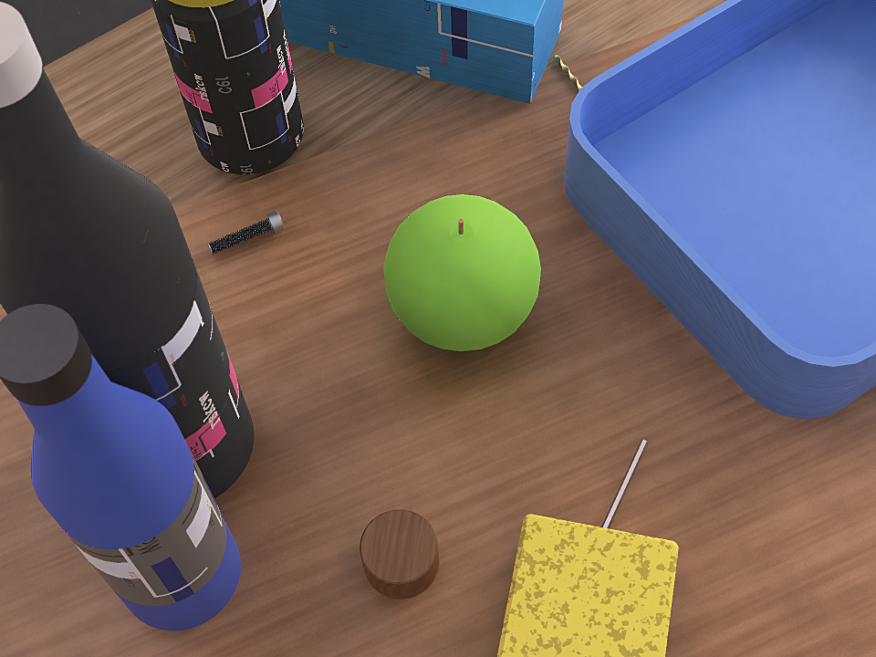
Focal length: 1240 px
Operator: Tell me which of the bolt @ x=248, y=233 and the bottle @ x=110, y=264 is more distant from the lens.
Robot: bolt
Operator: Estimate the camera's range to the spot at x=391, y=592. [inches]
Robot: 23.3
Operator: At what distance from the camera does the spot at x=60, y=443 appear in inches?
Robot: 17.4
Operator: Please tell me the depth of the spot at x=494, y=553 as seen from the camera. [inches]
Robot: 24.0
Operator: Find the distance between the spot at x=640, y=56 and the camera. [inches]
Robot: 27.1
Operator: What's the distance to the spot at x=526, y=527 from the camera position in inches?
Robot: 22.7
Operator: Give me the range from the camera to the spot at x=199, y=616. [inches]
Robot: 23.1
